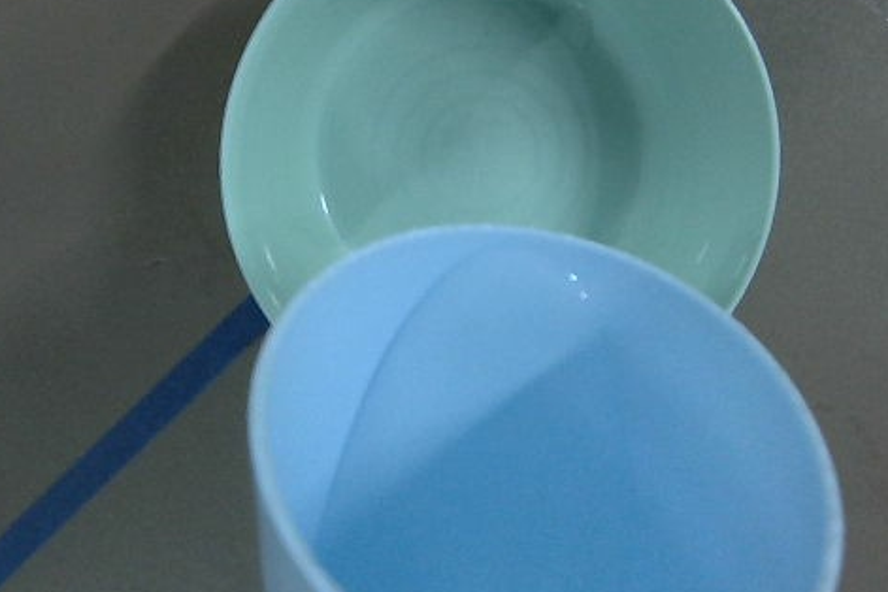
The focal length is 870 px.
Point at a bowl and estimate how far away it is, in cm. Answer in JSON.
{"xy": [500, 51], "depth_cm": 22.6}
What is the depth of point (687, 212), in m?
0.210
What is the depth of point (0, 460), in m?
0.237
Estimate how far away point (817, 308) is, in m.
0.234
